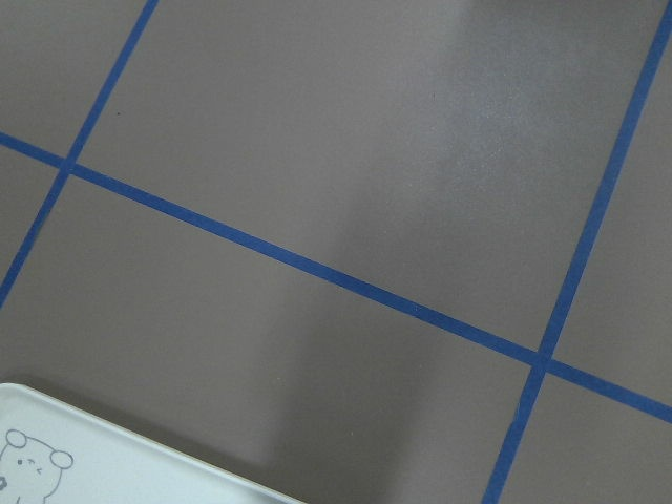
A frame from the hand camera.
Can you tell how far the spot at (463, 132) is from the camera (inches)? 15
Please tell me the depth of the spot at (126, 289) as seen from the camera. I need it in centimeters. 39
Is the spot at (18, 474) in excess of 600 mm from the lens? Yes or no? no
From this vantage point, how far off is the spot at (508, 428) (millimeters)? 338
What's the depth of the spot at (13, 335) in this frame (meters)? 0.39
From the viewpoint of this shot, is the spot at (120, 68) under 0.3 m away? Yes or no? no
